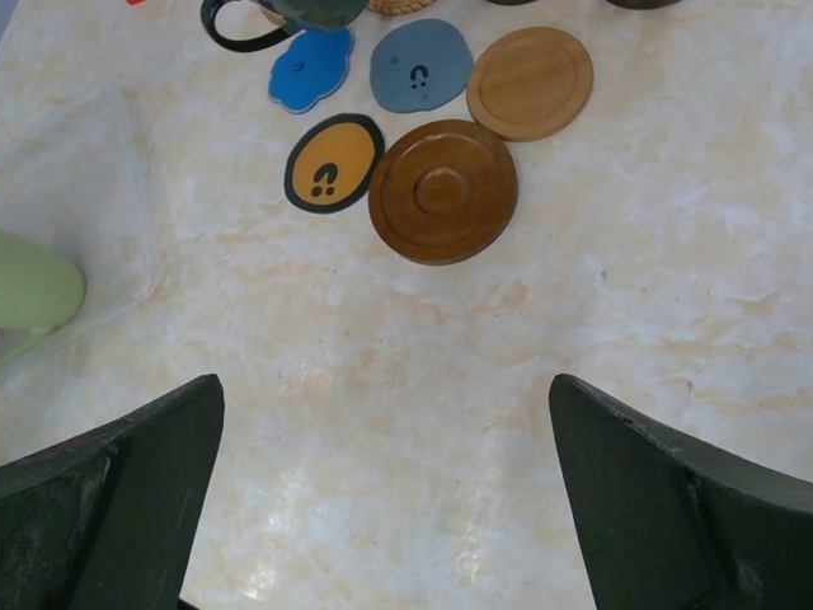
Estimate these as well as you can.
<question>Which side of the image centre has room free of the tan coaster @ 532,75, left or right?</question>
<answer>left</answer>
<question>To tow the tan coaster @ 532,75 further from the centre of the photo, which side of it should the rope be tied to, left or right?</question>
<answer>right</answer>
